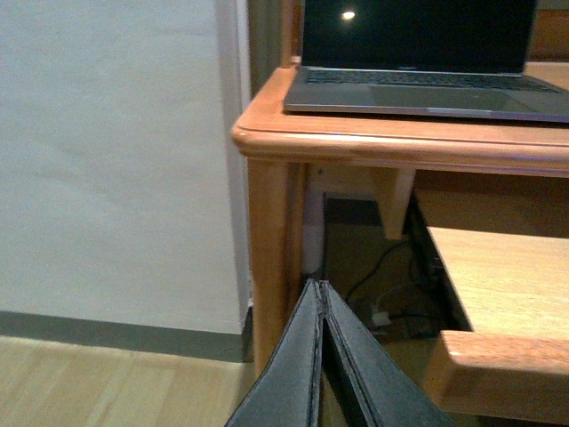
1. Please give distance of the spot at (37,37) from the spot at (356,86).
A. 519 millimetres
B. 340 millimetres
A. 519 millimetres
2. The spot at (76,359) to the spot at (172,193), how far?
A. 1047 millimetres
B. 624 millimetres
C. 1758 millimetres
B. 624 millimetres
3. Estimate the distance between the camera and the spot at (356,86).
A. 769 millimetres
B. 389 millimetres
B. 389 millimetres
4. How far is the spot at (314,28) from the spot at (112,141)?
A. 404 millimetres
B. 758 millimetres
C. 1422 millimetres
D. 215 millimetres
A. 404 millimetres
5. Would you say the spot at (123,229) or the spot at (76,359) is farther from the camera?
A. the spot at (76,359)
B. the spot at (123,229)
A. the spot at (76,359)
